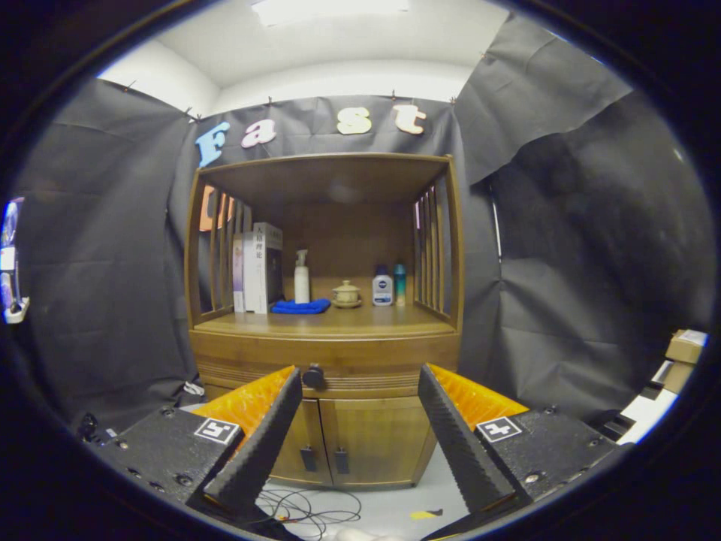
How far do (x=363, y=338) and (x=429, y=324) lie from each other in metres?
0.156

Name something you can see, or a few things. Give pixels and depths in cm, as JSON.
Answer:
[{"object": "white spray bottle", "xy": [302, 276], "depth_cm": 71.6}, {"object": "small lidded pot", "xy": [346, 294], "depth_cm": 68.3}, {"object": "countertop stand books", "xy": [257, 267], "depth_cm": 59.1}, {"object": "blue cloth", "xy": [301, 308], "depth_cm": 61.6}, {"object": "dark round knob", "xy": [313, 376], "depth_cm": 37.9}]

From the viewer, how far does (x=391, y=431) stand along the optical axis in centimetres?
40.0

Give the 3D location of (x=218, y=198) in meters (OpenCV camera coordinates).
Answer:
(-0.363, -0.212, 0.514)

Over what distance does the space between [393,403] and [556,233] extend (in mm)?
847

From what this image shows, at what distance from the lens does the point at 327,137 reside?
3.260 ft

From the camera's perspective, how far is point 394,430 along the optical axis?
15.77 inches

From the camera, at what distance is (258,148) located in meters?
0.995

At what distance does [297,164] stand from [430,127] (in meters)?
0.934

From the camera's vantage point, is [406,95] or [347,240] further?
[406,95]

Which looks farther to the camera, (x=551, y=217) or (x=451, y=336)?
(x=551, y=217)

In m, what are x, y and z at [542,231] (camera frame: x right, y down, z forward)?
(0.712, -0.181, 0.735)

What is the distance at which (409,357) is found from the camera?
409mm

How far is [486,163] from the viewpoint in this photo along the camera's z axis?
0.834 meters

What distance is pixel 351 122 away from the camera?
3.249 ft

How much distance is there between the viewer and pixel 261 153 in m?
0.997

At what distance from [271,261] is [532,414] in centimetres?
67.1

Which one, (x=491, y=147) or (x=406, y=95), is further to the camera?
(x=406, y=95)
